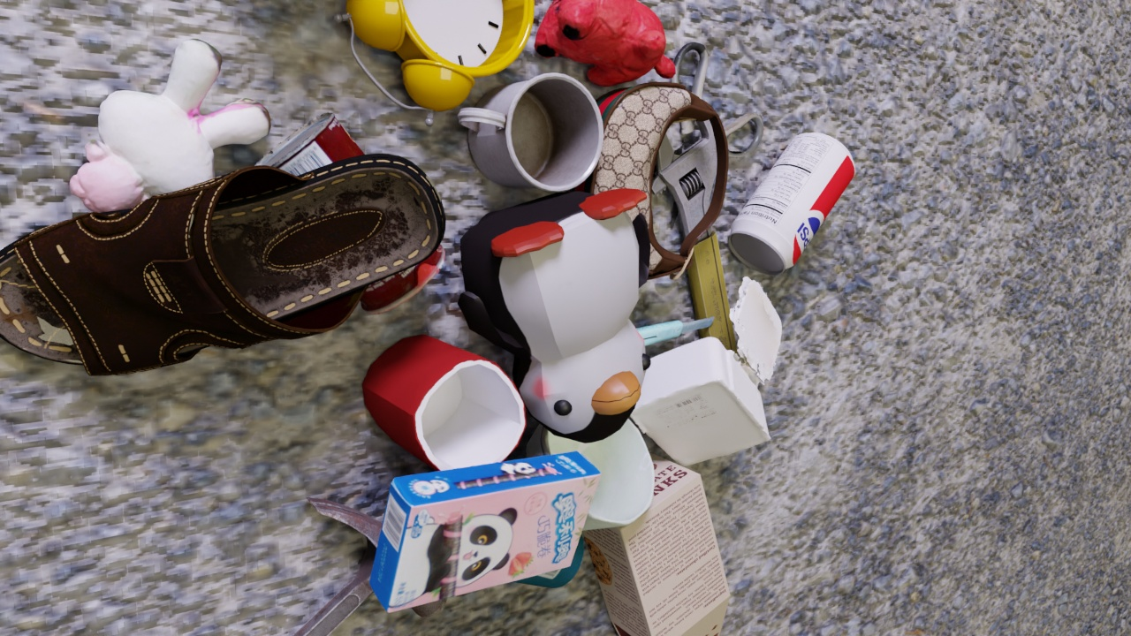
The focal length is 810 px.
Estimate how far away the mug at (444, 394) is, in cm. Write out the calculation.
Opposite edges: (364, 404), (524, 405)
Real size ~ 11.8 cm
Size in the image = sqrt((524 - 364)**2 + (405 - 404)**2) = 160 px
Distance from the camera = focal length * real size / size in the image = 810 * 11.8 / 160 = 59.7 cm
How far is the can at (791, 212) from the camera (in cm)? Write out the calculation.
Opposite edges: (834, 137), (747, 266)
Real size ~ 15.0 cm
Size in the image = sqrt((834 - 747)**2 + (266 - 137)**2) = 156 px
Distance from the camera = focal length * real size / size in the image = 810 * 15.0 / 156 = 77.9 cm
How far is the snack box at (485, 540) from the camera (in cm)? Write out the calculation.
Opposite edges: (376, 546), (587, 511)
Real size ~ 14.8 cm
Size in the image = sqrt((587 - 376)**2 + (546 - 511)**2) = 214 px
Distance from the camera = focal length * real size / size in the image = 810 * 14.8 / 214 = 56.0 cm
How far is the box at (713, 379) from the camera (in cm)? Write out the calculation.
Opposite edges: (744, 277), (744, 449)
Real size ~ 15.8 cm
Size in the image = 449 - 277 = 172 px
Distance from the camera = focal length * real size / size in the image = 810 * 15.8 / 172 = 74.4 cm
